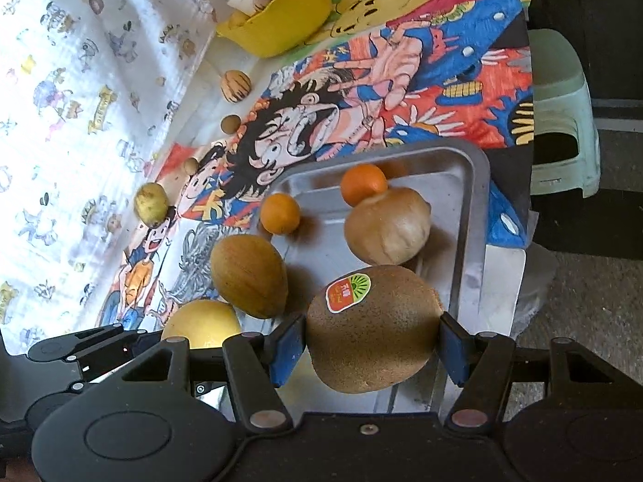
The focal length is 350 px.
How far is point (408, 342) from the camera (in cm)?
11.8
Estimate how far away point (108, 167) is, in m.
0.366
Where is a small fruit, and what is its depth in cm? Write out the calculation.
Position in the image: (364, 180)
Edges: (341, 192), (382, 172)
Size in pixels = √((382 - 341)² + (192 - 172)²) = 46 px
Real size ≈ 3.3 cm
Distance = focal length · real size / size in pixels = 350 · 3.3 / 46 = 25.1 cm
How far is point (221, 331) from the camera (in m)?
0.196
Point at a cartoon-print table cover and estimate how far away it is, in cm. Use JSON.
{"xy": [103, 43], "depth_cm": 31.9}
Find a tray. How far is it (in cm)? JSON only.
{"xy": [451, 172], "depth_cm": 22.3}
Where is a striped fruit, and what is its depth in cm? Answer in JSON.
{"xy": [236, 84], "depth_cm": 46.6}
